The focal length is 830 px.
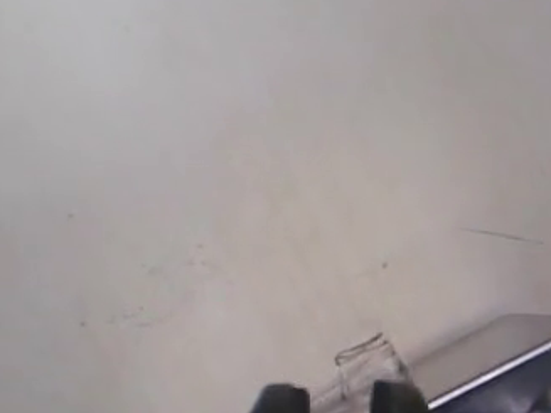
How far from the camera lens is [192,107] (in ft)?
0.87

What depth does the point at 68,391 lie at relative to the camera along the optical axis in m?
0.25

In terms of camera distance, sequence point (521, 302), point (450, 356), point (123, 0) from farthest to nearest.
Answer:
point (123, 0) → point (521, 302) → point (450, 356)

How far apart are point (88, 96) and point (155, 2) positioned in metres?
0.04

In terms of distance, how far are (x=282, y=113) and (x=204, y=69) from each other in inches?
1.12

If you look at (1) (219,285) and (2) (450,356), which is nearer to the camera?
(2) (450,356)

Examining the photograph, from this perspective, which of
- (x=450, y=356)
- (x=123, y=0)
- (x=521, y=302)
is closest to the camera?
(x=450, y=356)

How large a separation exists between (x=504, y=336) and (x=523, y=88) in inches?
3.42

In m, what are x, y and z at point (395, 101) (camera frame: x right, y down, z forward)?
(0.038, -0.033, 0.261)

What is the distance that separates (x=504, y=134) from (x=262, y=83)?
7.8 cm

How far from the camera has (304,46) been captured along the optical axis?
0.27 meters

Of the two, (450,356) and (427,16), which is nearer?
(450,356)

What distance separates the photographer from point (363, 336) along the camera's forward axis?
0.25 m

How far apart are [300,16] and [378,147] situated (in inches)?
1.95

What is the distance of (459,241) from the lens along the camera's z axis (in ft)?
0.83

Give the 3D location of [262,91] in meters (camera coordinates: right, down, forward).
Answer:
(-0.004, -0.036, 0.264)

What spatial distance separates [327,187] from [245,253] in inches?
1.28

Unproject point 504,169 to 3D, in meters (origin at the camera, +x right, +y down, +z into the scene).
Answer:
(0.071, -0.012, 0.255)

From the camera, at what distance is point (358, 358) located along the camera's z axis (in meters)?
0.25

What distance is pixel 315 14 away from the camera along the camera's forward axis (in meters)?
0.27

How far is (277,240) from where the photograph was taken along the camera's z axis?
0.26 meters

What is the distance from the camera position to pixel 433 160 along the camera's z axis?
0.842 feet
